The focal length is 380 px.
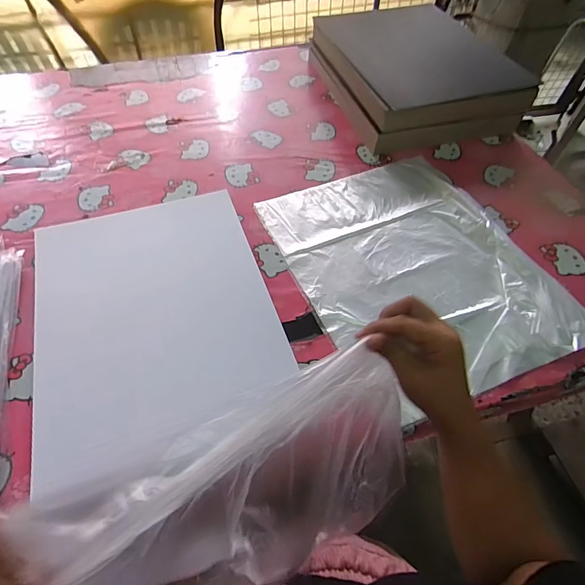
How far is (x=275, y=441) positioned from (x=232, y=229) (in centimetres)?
51.4

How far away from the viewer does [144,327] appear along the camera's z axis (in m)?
0.647

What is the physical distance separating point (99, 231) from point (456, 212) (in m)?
0.714

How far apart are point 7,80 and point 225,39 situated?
39.68 inches

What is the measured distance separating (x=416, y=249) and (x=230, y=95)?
69.9cm

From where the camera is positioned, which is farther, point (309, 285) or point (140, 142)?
point (140, 142)

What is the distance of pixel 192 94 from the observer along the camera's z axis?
1.063 meters

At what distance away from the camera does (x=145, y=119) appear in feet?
3.232

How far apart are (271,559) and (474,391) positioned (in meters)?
0.383

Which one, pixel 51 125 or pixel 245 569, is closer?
pixel 245 569

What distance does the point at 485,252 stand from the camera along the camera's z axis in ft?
2.451

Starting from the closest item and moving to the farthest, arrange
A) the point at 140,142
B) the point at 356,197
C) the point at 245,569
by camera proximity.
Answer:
1. the point at 245,569
2. the point at 356,197
3. the point at 140,142

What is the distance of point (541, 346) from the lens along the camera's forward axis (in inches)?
24.52

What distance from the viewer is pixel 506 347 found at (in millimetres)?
617

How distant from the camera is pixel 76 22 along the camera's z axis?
1512mm

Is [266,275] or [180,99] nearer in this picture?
[266,275]

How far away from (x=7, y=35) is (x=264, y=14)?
1.105 m

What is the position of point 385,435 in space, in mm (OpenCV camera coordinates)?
(86, 134, 362)

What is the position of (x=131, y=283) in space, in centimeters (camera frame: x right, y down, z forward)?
(-29.3, -1.6, 68.5)

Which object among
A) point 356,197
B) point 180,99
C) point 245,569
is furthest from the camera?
point 180,99

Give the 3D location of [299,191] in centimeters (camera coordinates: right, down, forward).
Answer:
(1.5, -22.4, 85.2)

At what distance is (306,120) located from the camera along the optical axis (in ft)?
3.320

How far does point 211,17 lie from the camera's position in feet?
5.411
